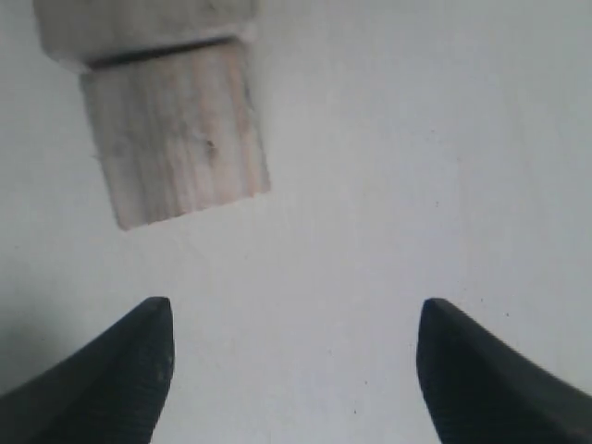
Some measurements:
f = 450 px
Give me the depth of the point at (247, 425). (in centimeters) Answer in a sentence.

The point at (247, 425) appears at a camera distance of 20.3 cm.

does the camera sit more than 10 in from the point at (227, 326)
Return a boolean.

false

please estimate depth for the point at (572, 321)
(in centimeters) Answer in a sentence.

Measured from the camera, the point at (572, 321) is 21.8 cm away.

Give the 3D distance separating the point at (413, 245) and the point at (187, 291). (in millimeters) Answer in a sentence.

The 3D distance between the point at (413, 245) and the point at (187, 291) comes to 101 mm.

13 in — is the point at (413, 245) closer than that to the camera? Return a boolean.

true

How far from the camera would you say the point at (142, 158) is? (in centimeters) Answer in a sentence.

In this image, the depth of the point at (142, 158) is roughly 13.5 cm.

